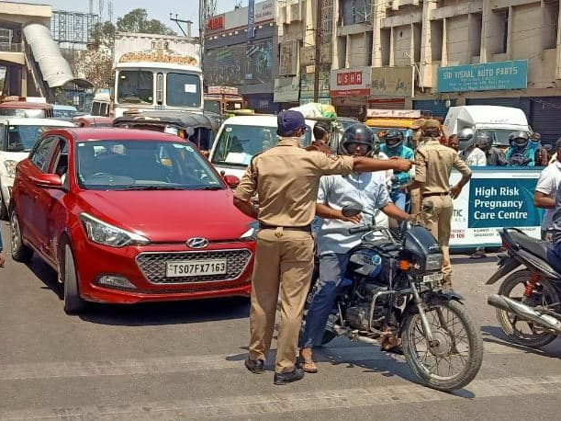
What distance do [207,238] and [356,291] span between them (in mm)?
1608

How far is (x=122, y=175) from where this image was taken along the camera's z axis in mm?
7851

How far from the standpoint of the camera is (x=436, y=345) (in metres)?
5.25

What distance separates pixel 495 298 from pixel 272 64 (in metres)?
46.3

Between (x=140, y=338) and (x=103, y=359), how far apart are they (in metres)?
0.65

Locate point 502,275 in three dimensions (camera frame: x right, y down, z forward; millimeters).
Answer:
(1881, 548, 6872)

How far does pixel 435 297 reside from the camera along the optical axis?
5297 mm

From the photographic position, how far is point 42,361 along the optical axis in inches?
226

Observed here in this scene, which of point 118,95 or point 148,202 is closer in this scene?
point 148,202

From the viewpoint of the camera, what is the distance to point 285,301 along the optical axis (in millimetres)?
5336

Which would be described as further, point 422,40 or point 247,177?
point 422,40

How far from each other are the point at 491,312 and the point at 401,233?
9.29 feet

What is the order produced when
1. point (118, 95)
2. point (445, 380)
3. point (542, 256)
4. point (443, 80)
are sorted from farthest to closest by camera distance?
point (443, 80)
point (118, 95)
point (542, 256)
point (445, 380)

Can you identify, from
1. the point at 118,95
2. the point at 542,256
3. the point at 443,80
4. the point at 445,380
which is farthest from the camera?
the point at 443,80

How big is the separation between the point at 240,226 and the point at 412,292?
2.18m

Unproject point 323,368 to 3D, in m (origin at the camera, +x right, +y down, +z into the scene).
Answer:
(0.31, 1.12, 5.79)

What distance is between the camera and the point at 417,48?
36160 millimetres

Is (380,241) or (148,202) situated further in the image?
(148,202)

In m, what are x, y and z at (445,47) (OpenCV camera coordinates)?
(6.87, -6.78, 33.75)

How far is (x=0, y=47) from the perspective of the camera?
6574 cm

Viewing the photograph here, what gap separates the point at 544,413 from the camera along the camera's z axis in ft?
16.3

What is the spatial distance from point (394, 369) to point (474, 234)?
17.9ft

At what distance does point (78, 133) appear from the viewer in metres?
8.39
